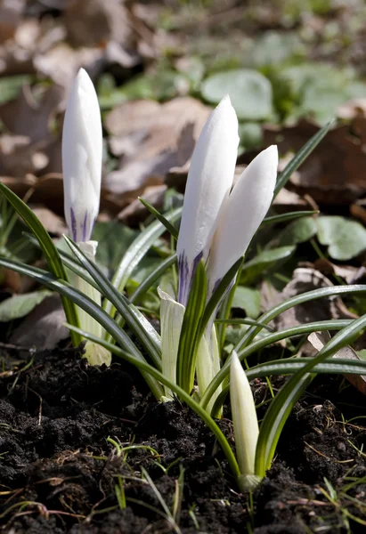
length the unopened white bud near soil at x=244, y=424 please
2.8 cm

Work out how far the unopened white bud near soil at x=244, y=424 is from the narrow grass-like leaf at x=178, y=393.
1.5 cm

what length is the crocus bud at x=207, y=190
4.5 cm

